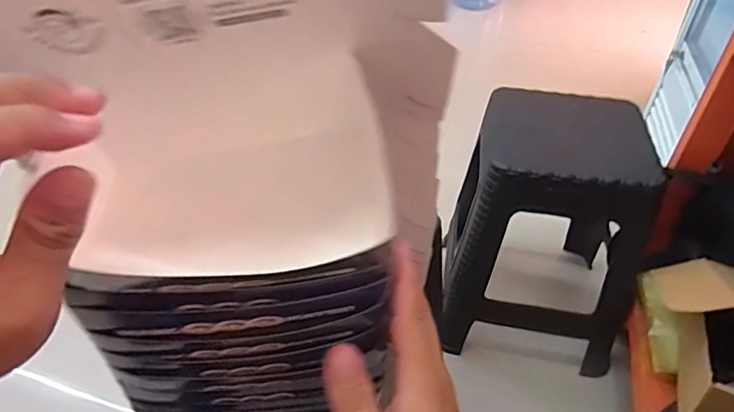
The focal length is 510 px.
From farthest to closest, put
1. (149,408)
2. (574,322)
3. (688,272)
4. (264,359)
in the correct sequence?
(574,322)
(688,272)
(149,408)
(264,359)

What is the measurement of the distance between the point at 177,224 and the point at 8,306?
14.4cm

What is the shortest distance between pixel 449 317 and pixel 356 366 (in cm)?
77.0

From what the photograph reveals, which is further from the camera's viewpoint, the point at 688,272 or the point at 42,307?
the point at 688,272

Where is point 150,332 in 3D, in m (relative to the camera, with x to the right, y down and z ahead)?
(-0.122, 0.071, 0.289)

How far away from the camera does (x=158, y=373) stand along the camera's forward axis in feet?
1.052

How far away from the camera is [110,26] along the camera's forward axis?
0.266 m

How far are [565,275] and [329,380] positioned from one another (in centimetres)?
120.3

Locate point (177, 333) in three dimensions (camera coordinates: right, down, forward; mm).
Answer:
(-107, 72, 290)

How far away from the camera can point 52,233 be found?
0.662 feet

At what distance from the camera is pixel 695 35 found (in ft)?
4.664

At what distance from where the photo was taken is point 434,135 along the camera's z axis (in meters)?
0.370

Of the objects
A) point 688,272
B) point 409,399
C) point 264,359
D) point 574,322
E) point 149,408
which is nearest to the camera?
point 409,399

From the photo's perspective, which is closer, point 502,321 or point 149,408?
point 149,408

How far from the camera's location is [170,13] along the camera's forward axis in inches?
10.19

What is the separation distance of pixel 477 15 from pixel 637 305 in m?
2.001

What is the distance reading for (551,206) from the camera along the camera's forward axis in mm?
1242

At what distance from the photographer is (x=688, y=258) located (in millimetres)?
885

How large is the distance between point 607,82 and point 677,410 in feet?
7.469

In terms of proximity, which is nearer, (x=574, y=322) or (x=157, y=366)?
(x=157, y=366)

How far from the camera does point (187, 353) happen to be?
30.5cm

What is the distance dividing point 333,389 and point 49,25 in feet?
0.775

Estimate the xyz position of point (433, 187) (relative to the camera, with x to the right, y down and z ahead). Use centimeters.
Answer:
(5.3, -1.5, 40.6)
